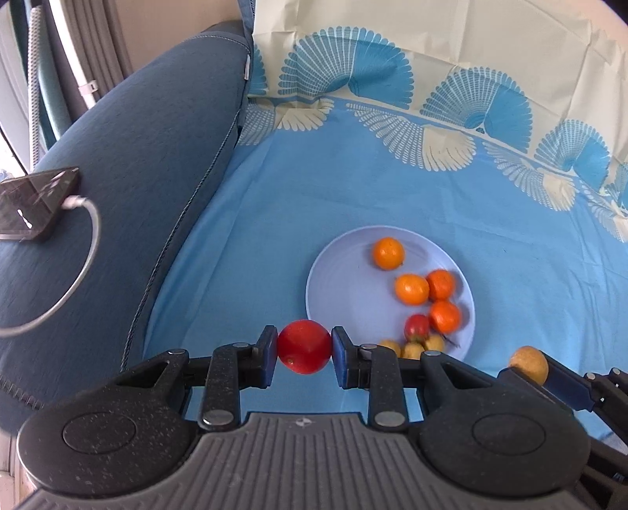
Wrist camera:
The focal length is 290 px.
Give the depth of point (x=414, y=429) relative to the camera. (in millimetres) About 54 millimetres from the camera.
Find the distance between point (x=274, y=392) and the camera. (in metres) 0.265 metres or so.
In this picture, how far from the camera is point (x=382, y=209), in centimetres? It's about 39.4 centimetres away.
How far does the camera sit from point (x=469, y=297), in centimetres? About 30.5 centimetres from the camera.
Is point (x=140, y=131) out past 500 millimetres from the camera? nope
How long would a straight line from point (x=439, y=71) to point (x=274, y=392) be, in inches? About 23.0 inches, straight-line.
